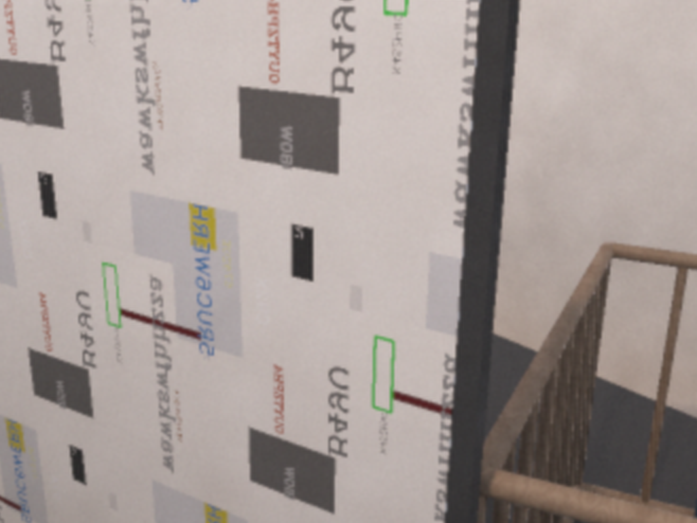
What's the depth of the monitor at (126, 244) in this frame? I need it in metres. Digits only. Answer: 0.341
Let me know whether the point at (291, 449) is farther from the camera than 0.2 metres. Answer: Yes
Is distance camera to the point at (62, 109) smaller than 0.7 metres? Answer: Yes
